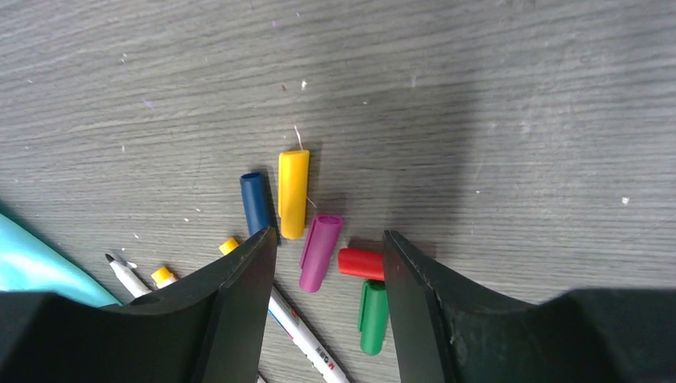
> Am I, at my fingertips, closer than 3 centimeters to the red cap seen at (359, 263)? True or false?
True
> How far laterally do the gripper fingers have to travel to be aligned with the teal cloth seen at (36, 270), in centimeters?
Left 19.7 centimeters
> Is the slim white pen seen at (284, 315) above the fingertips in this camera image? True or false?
False
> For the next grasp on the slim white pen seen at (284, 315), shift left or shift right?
Left
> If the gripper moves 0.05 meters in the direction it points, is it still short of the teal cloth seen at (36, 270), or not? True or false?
False
